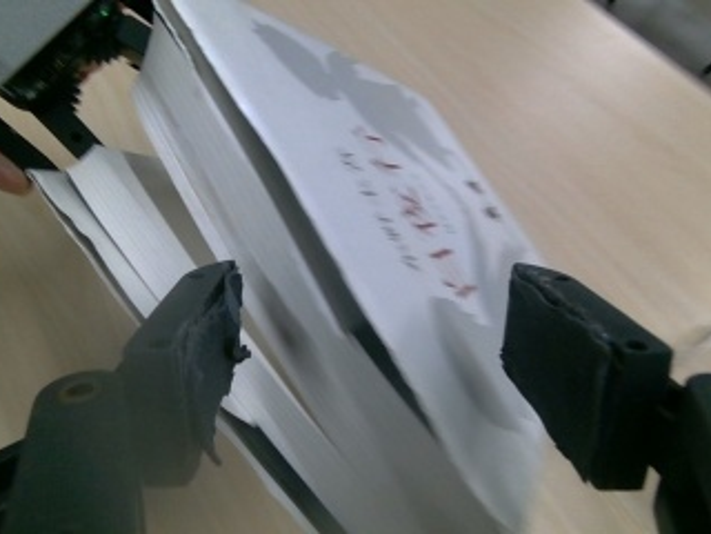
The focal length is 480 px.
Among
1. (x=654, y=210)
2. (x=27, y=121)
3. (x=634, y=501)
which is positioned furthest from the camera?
(x=654, y=210)

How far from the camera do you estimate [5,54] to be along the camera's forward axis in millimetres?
139

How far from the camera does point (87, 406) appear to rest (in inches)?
2.40

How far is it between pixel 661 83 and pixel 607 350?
1.499 ft

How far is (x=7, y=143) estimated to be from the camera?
15.3cm

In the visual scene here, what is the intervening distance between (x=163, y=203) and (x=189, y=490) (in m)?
0.14

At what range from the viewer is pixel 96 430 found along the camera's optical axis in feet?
0.19

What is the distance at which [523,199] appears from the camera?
34.1 centimetres

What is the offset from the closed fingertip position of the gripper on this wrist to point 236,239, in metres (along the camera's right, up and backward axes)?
(-0.039, 0.015, -0.034)

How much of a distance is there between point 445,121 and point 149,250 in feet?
0.87

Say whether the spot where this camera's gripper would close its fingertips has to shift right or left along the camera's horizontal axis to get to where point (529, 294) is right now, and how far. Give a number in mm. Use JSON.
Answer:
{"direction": "right", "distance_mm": 32}

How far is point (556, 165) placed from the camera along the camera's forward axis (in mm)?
363

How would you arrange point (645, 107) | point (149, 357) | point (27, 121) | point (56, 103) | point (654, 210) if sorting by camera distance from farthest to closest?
point (645, 107) > point (654, 210) > point (27, 121) > point (56, 103) > point (149, 357)

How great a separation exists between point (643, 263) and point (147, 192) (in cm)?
31.1

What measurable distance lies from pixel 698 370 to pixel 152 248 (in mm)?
310

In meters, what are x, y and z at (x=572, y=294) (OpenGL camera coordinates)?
(0.041, -0.005, -0.093)

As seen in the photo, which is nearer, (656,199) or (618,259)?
(618,259)

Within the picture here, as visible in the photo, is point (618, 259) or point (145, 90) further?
point (618, 259)

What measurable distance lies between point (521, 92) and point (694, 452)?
0.39 meters

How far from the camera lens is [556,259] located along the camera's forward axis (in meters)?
0.32

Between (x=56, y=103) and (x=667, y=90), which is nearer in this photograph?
(x=56, y=103)

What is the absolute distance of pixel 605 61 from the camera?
1.438 ft

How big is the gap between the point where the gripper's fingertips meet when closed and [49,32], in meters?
0.13

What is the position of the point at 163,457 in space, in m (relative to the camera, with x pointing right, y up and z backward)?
(-0.029, -0.029, -0.071)

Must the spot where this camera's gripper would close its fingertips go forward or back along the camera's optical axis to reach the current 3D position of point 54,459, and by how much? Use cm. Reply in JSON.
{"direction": "back", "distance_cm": 6.0}

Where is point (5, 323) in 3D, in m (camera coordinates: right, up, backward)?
(-0.184, -0.030, -0.244)

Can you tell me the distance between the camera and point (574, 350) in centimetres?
8.5
